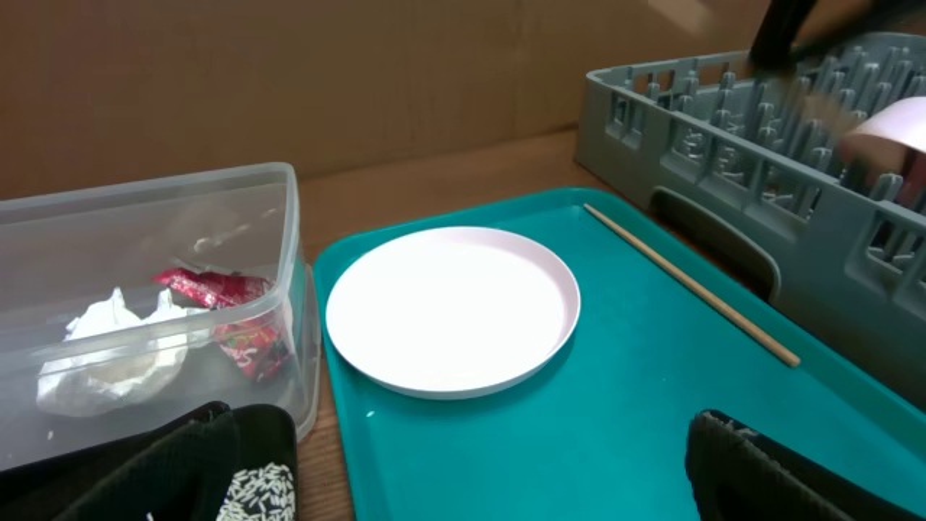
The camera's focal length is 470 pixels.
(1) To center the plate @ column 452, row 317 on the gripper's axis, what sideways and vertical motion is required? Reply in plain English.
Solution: The alignment correction needed for the plate @ column 452, row 317 in the tool frame is 1 centimeter left and 12 centimeters down.
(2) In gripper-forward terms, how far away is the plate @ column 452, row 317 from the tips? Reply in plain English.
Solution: The plate @ column 452, row 317 lies ahead of the gripper tips, along the gripper axis, by 23 centimeters.
